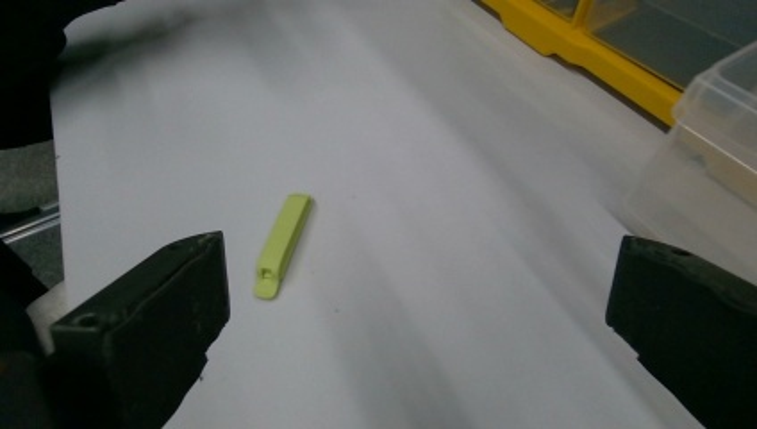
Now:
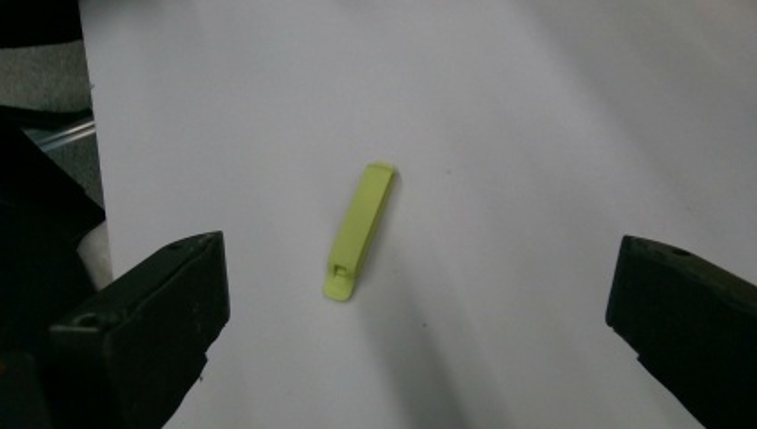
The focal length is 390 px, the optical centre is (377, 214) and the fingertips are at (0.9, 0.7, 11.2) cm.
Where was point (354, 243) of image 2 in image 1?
[277, 252]
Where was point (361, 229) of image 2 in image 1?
[283, 240]
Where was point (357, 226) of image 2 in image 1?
[280, 238]
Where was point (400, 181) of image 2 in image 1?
[316, 206]
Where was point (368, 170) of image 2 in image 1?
[288, 199]
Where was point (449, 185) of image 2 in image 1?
[356, 206]
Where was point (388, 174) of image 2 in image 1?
[304, 199]
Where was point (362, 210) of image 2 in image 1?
[283, 226]
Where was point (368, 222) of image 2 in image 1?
[289, 234]
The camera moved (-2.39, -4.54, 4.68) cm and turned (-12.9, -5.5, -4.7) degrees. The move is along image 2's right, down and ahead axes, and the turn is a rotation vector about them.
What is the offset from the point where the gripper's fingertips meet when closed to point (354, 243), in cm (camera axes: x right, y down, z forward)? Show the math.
Same point in image 1: (277, 252)
Lens distortion: small
Corrected for the turn = (277, 252) rotated by (12.9, 5.5, 4.7) degrees = (317, 157)
Parallax in y = 157 - 243 = -86 px
Pixels from centre = 157 - 214 = -57 px
Depth = (focal length * move down - pixels from centre * move ahead) / parallax = (390 * (-4.54) - (-57) * 4.68) / (-86) = (-1770.6 - (-266.76)) / (-86) = -1503.84 / (-86) = 17.5 cm
Right of the camera = (x - centre x) * depth / focal length = (354 - 377) * 17.5 / 390 = -1.0 cm
Down from the camera = (y - centre y) * depth / focal length = (243 - 214) * 17.5 / 390 = 1.3 cm
Offset = (right, down, depth) - fingertips = (-1.0, 1.3, 17.5) - (0.9, 0.7, 11.2) = (-1.9, 0.6, 6.3) cm
Between the fingers? no
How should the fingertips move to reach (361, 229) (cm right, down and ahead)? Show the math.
Same point in image 1: (283, 240)
Lens distortion: small
Corrected for the turn = (283, 240) rotated by (12.9, 5.5, 4.7) degrees = (323, 146)
Parallax in y = 146 - 229 = -83 px
Pixels from centre = 146 - 214 = -68 px
Depth = (focal length * move down - pixels from centre * move ahead) / parallax = (390 * (-4.54) - (-68) * 4.68) / (-83) = (-1770.6 - (-318.24)) / (-83) = -1452.36 / (-83) = 17.5 cm
Right of the camera = (x - centre x) * depth / focal length = (361 - 377) * 17.5 / 390 = -0.7 cm
Down from the camera = (y - centre y) * depth / focal length = (229 - 214) * 17.5 / 390 = 0.7 cm
Offset = (right, down, depth) - fingertips = (-0.7, 0.7, 17.5) - (0.9, 0.7, 11.2) = (-1.6, 0.0, 6.3) cm
Between the fingers? no
